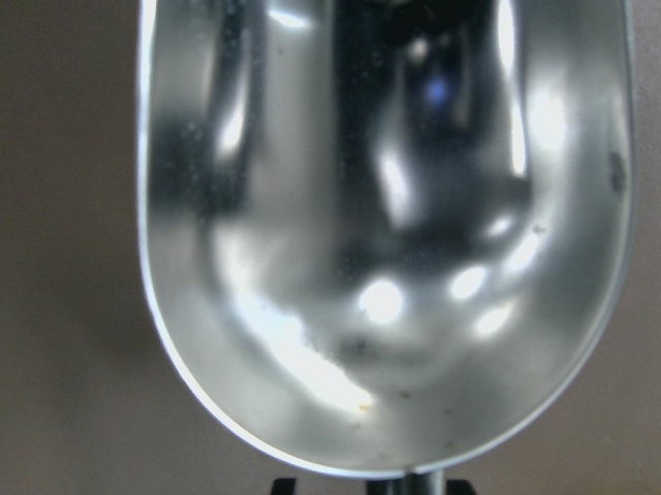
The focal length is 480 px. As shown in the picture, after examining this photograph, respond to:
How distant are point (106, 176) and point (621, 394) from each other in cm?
19.2

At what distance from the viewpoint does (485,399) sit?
0.09 metres

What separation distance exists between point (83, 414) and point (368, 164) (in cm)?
11.6

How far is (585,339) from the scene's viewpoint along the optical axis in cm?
10.1

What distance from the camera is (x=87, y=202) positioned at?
4.63 inches

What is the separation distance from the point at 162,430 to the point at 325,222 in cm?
9.9

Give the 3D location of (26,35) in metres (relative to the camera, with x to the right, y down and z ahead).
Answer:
(-0.065, -0.045, 0.102)

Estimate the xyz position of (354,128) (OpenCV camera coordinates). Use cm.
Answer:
(0.4, -2.2, 8.9)

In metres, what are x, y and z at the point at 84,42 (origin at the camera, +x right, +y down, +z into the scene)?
(-0.054, -0.045, 0.104)

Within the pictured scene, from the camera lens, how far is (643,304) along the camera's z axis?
0.544 ft

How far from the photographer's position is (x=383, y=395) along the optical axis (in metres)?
0.09

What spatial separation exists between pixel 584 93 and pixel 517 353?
5.2cm

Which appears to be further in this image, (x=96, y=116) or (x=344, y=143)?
(x=96, y=116)

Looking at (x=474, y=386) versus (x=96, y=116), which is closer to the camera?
(x=474, y=386)

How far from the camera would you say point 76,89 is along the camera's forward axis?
0.353 feet

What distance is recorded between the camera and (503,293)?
9.5 centimetres

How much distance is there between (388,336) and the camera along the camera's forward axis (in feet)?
0.30

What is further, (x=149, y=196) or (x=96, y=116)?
(x=96, y=116)

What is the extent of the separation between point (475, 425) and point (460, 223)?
3.8cm

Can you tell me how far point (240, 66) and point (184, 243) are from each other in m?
0.03

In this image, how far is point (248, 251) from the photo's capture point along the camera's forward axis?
0.09 metres
